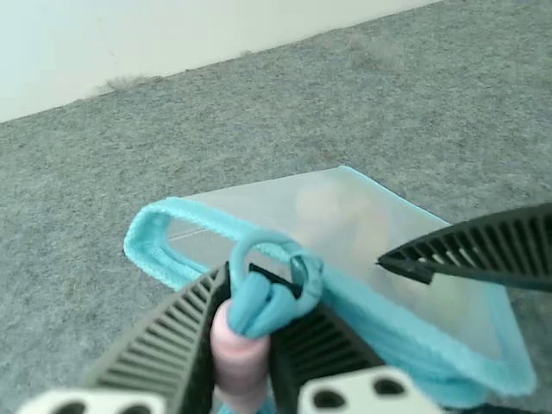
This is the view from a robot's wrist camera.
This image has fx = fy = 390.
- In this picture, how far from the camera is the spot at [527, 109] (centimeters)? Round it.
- 36 centimeters, roughly.
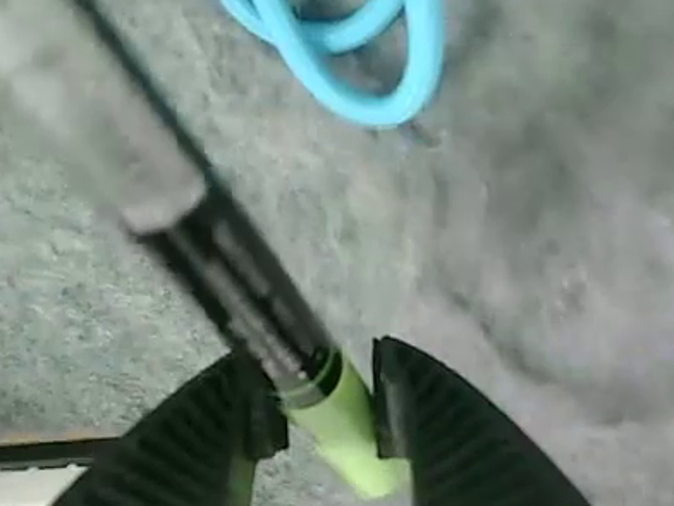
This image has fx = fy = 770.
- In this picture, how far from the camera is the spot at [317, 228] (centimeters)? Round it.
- 18 centimeters, roughly.
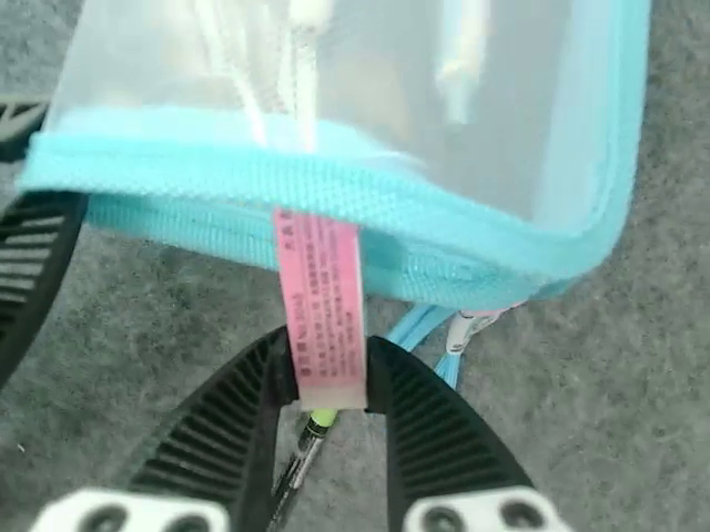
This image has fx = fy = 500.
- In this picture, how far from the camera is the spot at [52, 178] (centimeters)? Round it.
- 10 centimeters, roughly.
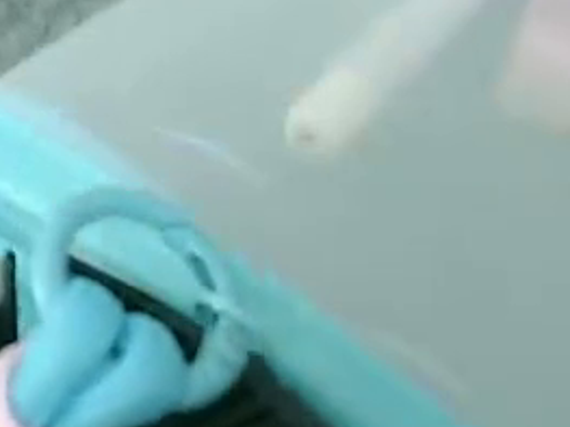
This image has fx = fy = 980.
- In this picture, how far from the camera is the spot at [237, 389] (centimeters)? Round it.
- 10 centimeters, roughly.
